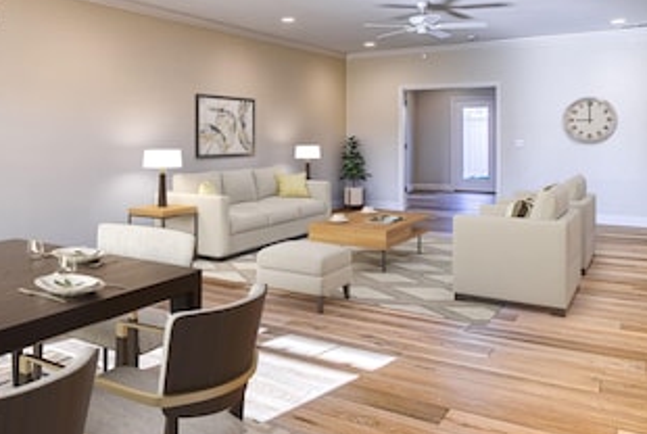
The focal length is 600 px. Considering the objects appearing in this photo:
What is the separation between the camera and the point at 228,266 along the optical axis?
5879mm

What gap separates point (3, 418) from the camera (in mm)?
1109

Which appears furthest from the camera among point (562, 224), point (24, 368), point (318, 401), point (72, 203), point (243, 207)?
point (243, 207)

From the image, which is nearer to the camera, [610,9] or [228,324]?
[228,324]

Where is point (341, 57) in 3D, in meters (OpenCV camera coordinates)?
(0.27, -2.77, 10.13)

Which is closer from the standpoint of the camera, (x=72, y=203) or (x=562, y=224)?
(x=562, y=224)

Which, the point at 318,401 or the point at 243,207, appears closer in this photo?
the point at 318,401

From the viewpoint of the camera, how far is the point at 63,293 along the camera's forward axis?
1.97m

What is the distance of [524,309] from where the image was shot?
186 inches

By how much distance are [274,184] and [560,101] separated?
429 cm

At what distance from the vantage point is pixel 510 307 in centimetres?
479

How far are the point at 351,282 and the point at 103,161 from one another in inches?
107

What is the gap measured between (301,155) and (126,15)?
3.27 meters

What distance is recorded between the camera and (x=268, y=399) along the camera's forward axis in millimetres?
3074

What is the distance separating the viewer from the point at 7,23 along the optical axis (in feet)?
15.2

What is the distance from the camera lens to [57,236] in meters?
5.31

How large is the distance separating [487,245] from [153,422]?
342 cm

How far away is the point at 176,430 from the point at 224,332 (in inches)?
11.2

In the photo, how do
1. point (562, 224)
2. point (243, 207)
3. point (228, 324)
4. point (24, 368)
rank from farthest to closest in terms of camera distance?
1. point (243, 207)
2. point (562, 224)
3. point (24, 368)
4. point (228, 324)

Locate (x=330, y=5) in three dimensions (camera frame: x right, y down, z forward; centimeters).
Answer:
(6, -230, 627)

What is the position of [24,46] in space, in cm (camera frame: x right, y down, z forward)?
(-262, -148, 481)

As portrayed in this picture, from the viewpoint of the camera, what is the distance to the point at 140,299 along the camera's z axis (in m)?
2.12

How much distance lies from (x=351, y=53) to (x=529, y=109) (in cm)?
297
